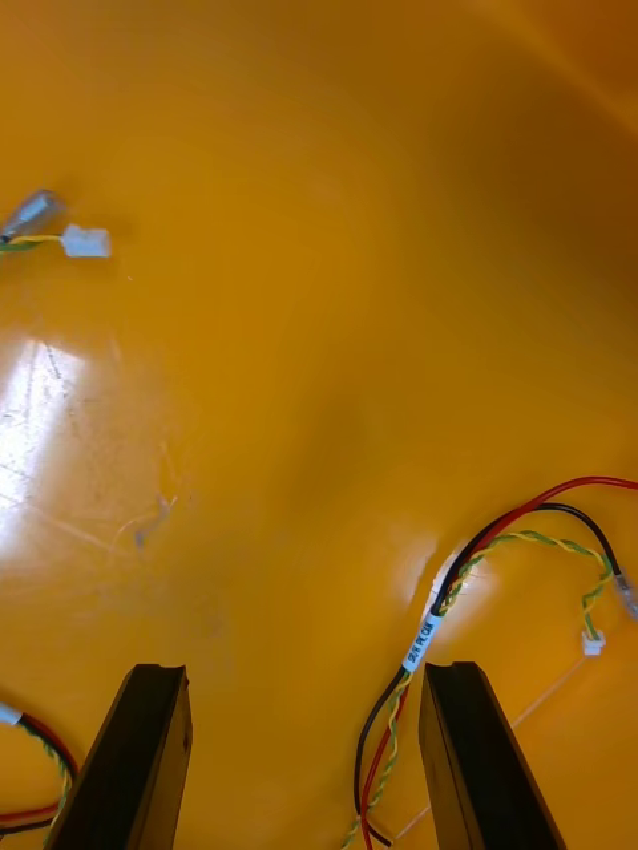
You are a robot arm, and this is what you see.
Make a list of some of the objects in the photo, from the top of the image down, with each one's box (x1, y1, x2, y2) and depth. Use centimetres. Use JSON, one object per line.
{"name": "wire harness", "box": [0, 190, 112, 258], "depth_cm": 11.1}
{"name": "wire harness", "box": [342, 475, 638, 850], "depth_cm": 14.6}
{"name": "wire harness", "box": [0, 704, 78, 838], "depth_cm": 18.7}

